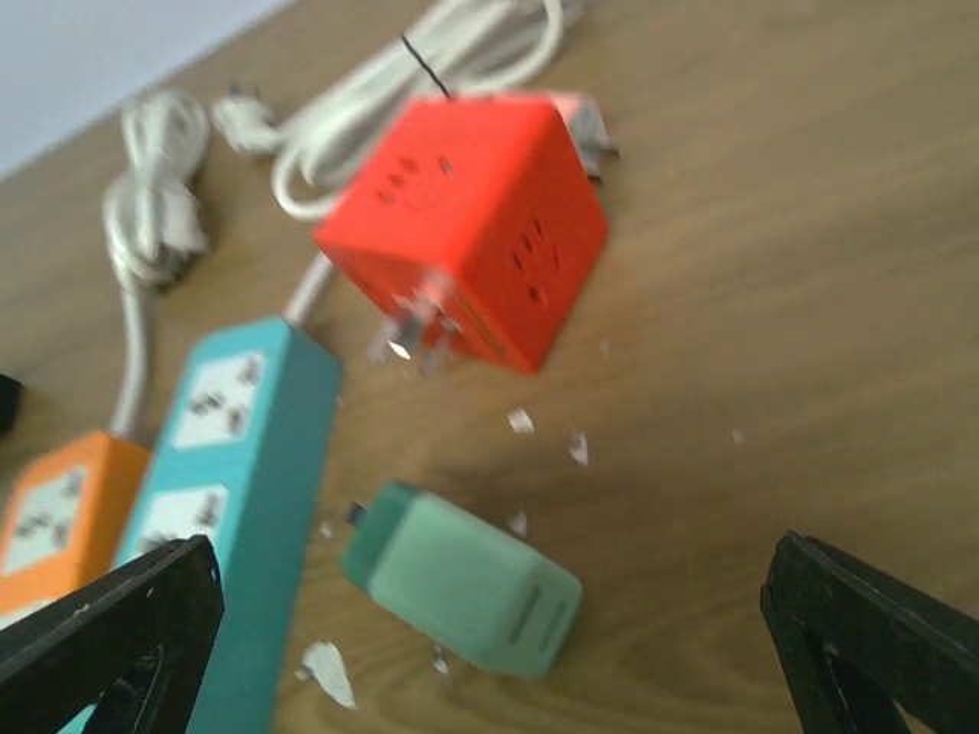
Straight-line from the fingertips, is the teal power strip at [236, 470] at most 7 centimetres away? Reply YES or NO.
NO
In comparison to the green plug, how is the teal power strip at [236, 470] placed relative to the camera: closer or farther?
Farther
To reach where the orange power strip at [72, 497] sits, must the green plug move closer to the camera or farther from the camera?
Farther
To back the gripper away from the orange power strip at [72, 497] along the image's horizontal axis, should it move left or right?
Right
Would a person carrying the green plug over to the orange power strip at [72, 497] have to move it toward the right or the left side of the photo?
Left
